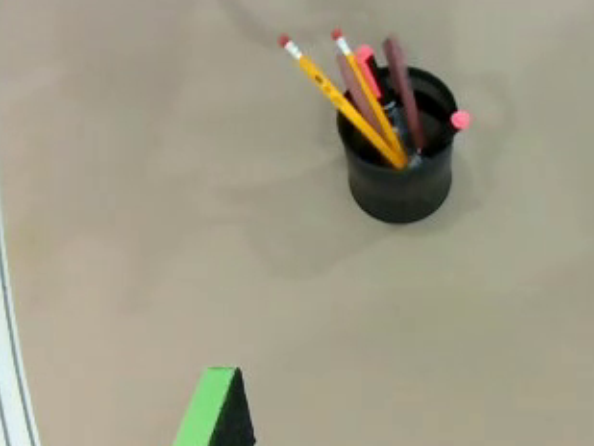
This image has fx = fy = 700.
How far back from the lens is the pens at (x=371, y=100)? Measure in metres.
Estimated at 0.47 metres.
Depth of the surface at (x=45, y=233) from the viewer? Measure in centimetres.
Somewhere near 59 centimetres.
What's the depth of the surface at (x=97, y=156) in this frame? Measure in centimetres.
Roughly 60 centimetres from the viewpoint.
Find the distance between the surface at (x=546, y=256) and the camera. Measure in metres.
Approximately 0.51 metres.
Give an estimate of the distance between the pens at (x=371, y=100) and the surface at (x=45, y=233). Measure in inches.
Close to 12 inches.
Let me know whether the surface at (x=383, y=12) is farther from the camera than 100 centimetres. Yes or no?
No.
